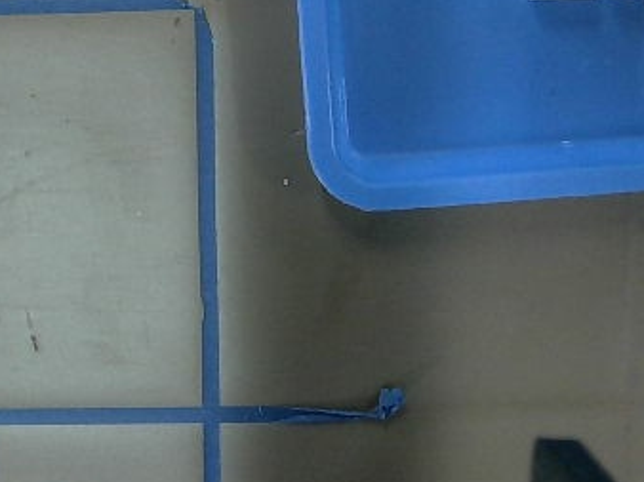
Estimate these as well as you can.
### How far forward along the gripper's axis does the tray at pixel x=496, y=187 sit relative to the gripper's fingertips? Round it. Use a full sentence.
The approach depth from the fingertips to the tray at pixel x=496, y=187 is about 0.31 meters.

### Looking at the image, how far left or right of the fingertips is the tray at pixel x=496, y=187? Round it. Use a full sentence.
The off-center distance of the tray at pixel x=496, y=187 from the gripper centerline is 0.15 meters right.

